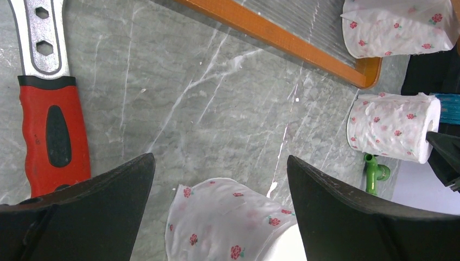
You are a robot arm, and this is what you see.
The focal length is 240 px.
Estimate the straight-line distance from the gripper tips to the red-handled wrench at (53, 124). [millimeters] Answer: 110
